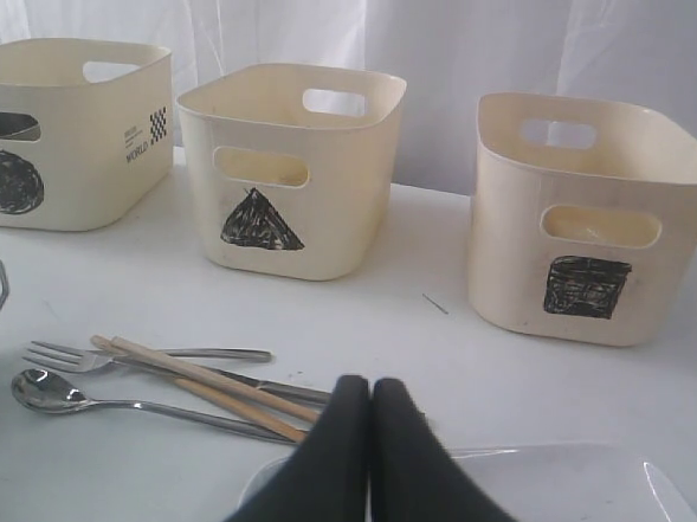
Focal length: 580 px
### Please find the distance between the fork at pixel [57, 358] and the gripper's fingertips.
36.7 centimetres

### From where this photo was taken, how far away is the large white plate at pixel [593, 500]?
33.1 centimetres

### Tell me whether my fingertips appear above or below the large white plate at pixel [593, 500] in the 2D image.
Above

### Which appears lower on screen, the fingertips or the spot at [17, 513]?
The spot at [17, 513]

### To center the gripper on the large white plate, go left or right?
Right

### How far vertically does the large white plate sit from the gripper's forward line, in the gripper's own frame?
Down by 17.0 centimetres

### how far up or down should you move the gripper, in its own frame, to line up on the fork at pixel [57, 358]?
Down by 13.7 centimetres

